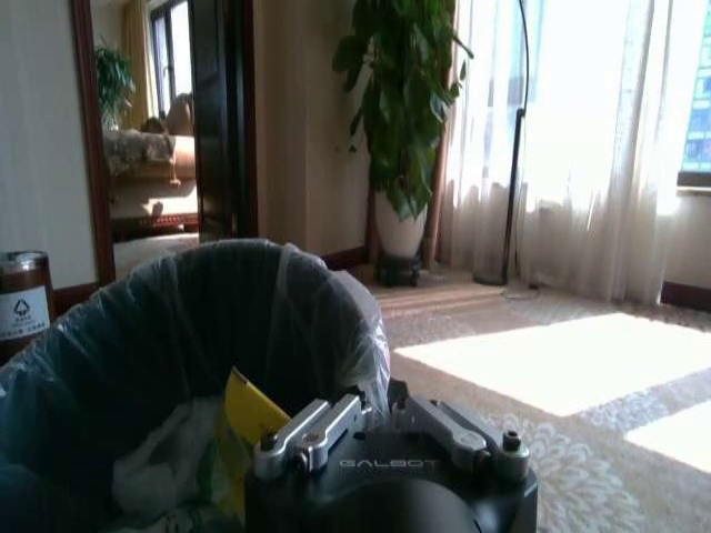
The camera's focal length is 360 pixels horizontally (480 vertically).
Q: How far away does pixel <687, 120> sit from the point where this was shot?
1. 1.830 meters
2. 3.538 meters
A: 1
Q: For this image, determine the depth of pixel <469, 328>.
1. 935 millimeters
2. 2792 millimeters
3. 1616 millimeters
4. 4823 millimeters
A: 3
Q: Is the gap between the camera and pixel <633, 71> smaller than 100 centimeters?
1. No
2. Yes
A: 1
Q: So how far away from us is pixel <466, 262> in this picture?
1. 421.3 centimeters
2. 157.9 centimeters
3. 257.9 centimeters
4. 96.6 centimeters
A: 3
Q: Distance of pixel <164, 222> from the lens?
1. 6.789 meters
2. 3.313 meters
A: 2
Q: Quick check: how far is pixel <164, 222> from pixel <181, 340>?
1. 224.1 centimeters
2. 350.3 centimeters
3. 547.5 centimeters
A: 2
